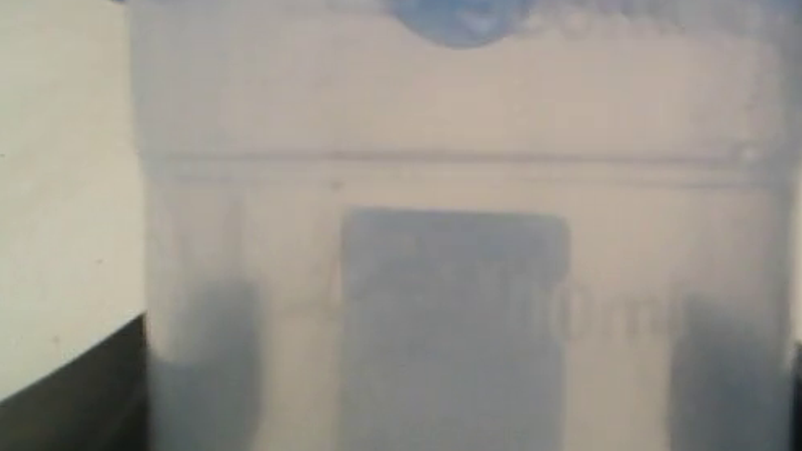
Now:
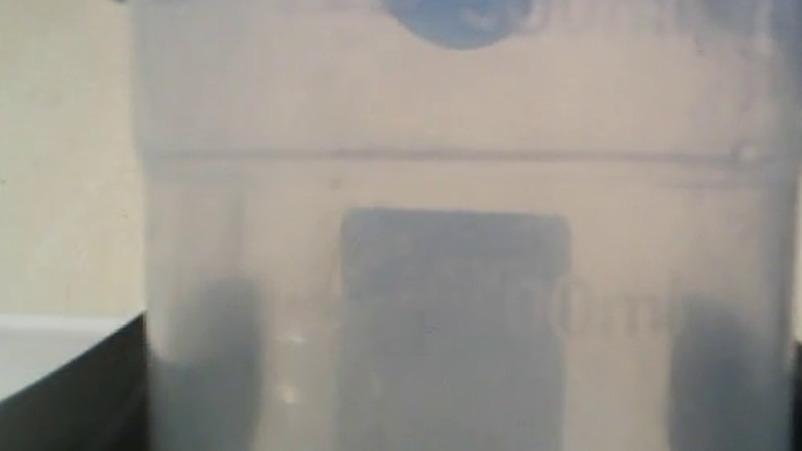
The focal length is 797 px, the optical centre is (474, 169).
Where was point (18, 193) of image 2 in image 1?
[114, 276]
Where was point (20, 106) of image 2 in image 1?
[134, 176]
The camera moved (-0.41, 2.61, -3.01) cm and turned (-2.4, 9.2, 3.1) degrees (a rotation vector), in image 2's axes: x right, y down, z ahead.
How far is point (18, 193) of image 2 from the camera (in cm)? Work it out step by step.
Same point in image 1: (114, 276)
Lens distortion: small
Corrected for the turn = (114, 276) rotated by (2.4, -9.2, -3.1) degrees = (-45, 275)
Shift in y = 275 - 193 = 82 px
Pixels from centre = 275 - 169 = 106 px
Depth = (focal length * move down - pixels from centre * move ahead) / shift = (797 * 2.61 - 106 * (-3.01)) / 82 = (2080.17 - (-319.06)) / 82 = 2399.23 / 82 = 29.3 cm
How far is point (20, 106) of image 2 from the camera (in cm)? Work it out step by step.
Same point in image 1: (134, 176)
Lens distortion: small
Corrected for the turn = (134, 176) rotated by (2.4, -9.2, -3.1) degrees = (-30, 165)
Shift in y = 165 - 106 = 59 px
Pixels from centre = 165 - 169 = -4 px
Depth = (focal length * move down - pixels from centre * move ahead) / shift = (797 * 2.61 - (-4) * (-3.01)) / 59 = (2080.17 - 12.04) / 59 = 2068.13 / 59 = 35.1 cm
